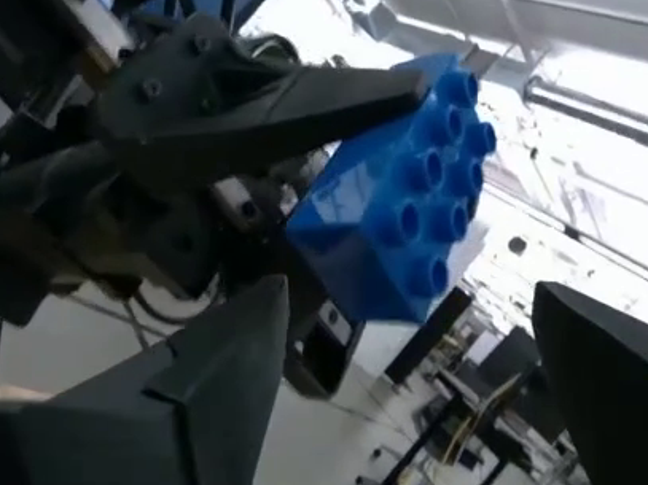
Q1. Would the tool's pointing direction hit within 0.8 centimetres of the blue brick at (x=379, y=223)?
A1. nope

